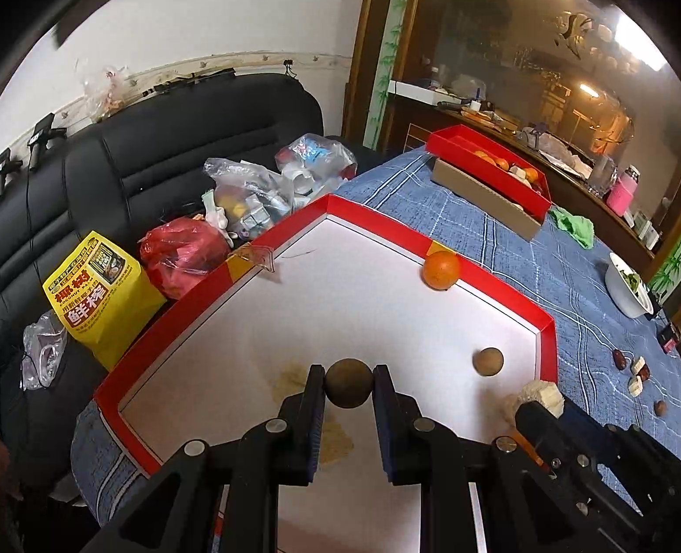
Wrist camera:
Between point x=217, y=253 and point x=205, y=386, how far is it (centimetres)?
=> 51.3 cm
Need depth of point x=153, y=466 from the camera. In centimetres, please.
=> 9.1 cm
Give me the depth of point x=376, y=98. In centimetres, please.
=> 117.6 cm
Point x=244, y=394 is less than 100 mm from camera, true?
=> no
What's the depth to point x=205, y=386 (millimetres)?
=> 139 mm
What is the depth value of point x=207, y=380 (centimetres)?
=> 14.2 cm
